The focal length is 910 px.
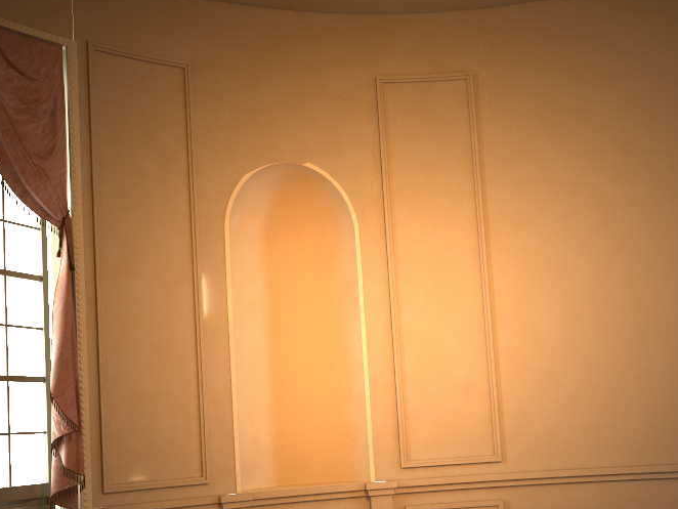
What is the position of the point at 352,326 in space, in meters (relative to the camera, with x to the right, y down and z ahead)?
(0.10, 0.51, 6.49)

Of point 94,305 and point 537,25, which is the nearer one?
point 94,305

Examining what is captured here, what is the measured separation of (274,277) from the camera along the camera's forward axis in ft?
22.2

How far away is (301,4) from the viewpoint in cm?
665

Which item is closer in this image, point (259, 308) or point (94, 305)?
point (94, 305)

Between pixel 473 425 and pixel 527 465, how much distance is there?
1.53 feet

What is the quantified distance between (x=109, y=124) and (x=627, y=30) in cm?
360

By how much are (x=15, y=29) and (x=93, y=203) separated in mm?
1088

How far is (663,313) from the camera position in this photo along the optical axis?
6049 millimetres

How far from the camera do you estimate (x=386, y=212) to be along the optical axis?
6523mm

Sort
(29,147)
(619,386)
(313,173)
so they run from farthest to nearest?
(313,173) > (619,386) > (29,147)

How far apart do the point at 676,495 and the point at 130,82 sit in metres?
4.50

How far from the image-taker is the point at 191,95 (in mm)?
6286

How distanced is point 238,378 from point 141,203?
4.43 feet

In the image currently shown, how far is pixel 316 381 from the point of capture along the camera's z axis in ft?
21.7

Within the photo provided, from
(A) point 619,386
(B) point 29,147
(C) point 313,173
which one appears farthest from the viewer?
(C) point 313,173

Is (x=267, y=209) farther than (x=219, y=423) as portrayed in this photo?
Yes

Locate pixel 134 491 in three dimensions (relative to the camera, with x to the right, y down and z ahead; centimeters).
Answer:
(-126, 145, 554)

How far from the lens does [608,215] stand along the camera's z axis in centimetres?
631

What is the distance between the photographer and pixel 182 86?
20.7ft

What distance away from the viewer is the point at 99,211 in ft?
18.9

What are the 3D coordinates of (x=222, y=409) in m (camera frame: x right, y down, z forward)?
(-0.76, 1.02, 5.95)

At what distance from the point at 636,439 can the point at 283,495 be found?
2418mm
